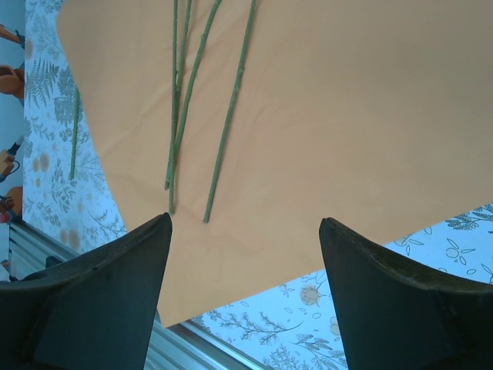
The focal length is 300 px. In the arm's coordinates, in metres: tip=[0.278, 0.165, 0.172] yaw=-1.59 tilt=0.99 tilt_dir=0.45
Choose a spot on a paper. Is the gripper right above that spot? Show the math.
Paper: pixel (362, 127)
Where the gripper would land: (344, 201)
Offset right in the picture ≈ 0.016 m
Offset up in the picture ≈ 0.066 m
Picture right, in the arm's axes = (cos(yaw), sin(yaw)) = (cos(-1.59), sin(-1.59)) = (-0.019, -1.000)
Picture up, in the arm's axes = (-sin(yaw), cos(yaw)) = (1.000, -0.019)
Move = offset right · picture right + offset up · picture up = 0.016 · (-0.019, -1.000) + 0.066 · (1.000, -0.019) = (0.066, -0.017) m
Goal = tip + move = (0.278, 0.165) + (0.066, -0.017) = (0.344, 0.148) m
Length of the move = √(0.066² + (-0.017)²) = 0.068 m
Lined up (within 0.02 m)? 0.068 ≥ 0.02, so no
